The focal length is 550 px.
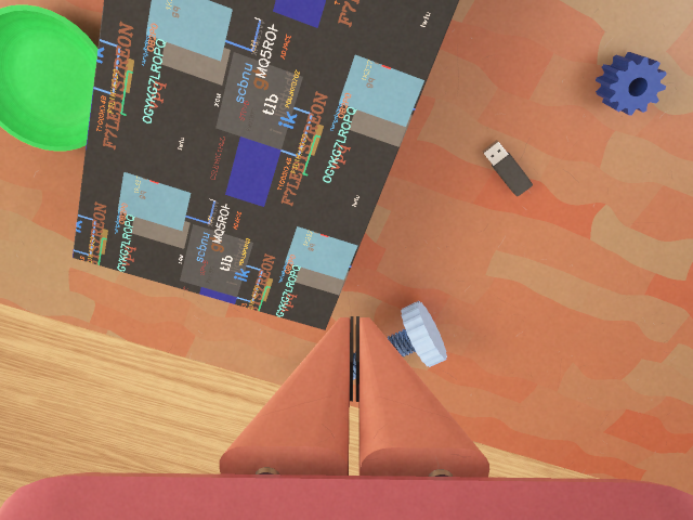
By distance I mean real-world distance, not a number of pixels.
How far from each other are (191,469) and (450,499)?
5.695ft

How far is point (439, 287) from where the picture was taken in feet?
1.38

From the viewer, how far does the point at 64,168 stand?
37.7cm

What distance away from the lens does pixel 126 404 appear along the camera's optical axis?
60.25 inches

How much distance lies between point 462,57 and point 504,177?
83 millimetres

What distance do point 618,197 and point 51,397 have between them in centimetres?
157.7

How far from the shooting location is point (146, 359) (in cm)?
145.2

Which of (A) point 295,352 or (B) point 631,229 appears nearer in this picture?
(B) point 631,229

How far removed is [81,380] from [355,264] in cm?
134.0

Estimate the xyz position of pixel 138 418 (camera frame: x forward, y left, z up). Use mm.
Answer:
(1556, 592, -451)

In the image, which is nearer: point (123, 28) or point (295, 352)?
point (123, 28)

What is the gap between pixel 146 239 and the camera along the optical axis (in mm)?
336

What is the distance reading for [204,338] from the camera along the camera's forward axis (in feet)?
1.46

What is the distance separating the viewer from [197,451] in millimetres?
1617

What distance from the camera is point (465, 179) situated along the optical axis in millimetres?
379

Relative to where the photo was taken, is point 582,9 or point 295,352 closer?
point 582,9

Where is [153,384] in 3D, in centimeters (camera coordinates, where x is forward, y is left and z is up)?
(149.4, 52.7, -33.8)

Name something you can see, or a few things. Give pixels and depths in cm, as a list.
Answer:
- plug [507, 168]: 36.6 cm
- bowl [44, 78]: 34.4 cm
- gear [638, 89]: 33.6 cm
- box [249, 141]: 30.6 cm
- bolt [417, 337]: 39.1 cm
